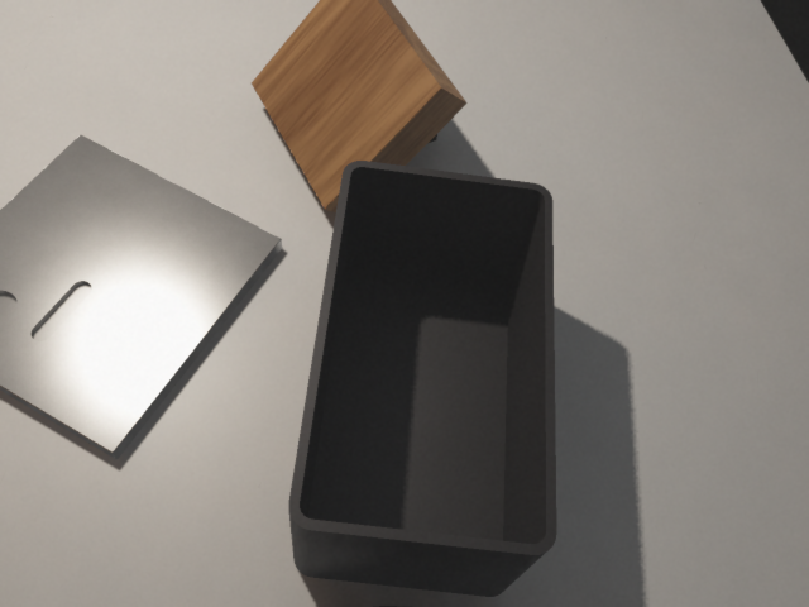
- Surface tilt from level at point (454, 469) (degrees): 0°
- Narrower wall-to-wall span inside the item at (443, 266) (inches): 4 inches
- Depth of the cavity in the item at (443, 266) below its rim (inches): 4 inches
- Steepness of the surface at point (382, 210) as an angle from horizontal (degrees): 90°
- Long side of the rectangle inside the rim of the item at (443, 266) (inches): 8 inches
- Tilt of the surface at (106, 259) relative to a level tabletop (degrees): 0°
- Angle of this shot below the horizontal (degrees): 59°
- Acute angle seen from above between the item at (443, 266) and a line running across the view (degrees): 85°
